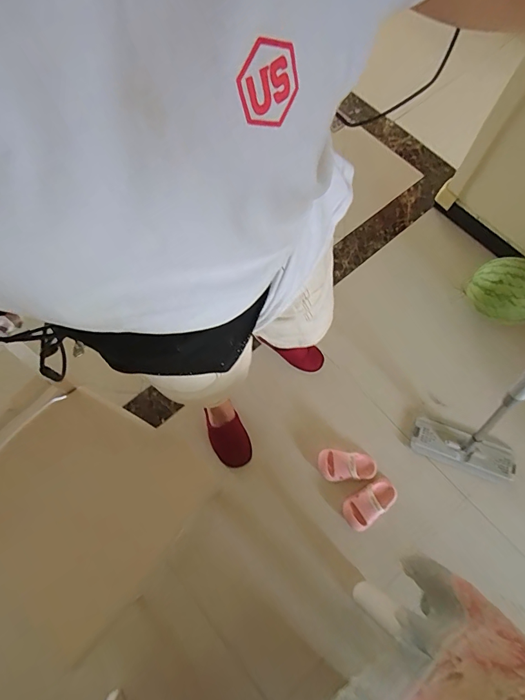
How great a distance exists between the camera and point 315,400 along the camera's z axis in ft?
4.505

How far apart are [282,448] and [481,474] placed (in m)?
0.641

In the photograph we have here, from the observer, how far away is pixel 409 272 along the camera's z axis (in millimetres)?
1536

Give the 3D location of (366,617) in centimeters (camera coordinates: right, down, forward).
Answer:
(28.8, 74.6, 112.5)

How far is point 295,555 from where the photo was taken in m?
1.207

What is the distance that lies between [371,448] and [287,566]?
1.453 feet

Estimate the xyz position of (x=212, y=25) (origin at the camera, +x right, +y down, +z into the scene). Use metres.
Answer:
(-0.023, -0.146, 0.182)

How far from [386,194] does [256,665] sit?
1702 mm

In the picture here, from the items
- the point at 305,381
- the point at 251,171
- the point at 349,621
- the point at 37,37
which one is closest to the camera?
the point at 37,37

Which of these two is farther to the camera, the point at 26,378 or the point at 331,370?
the point at 331,370

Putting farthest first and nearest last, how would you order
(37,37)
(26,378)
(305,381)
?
(305,381)
(26,378)
(37,37)

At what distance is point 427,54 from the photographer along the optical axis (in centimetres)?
50.4

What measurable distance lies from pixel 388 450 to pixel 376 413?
125mm

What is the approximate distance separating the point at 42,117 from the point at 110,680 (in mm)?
1385

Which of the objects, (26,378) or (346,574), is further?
(346,574)

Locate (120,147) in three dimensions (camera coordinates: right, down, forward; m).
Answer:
(-0.076, -0.108, 0.215)

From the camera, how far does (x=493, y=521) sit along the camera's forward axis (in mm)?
1259

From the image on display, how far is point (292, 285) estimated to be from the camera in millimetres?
484

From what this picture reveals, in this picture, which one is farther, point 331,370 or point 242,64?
point 331,370

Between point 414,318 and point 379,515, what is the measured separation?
2.320 feet

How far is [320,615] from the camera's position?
1141 mm

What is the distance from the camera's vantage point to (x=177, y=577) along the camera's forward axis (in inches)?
46.63

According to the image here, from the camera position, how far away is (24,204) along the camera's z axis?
0.215 m
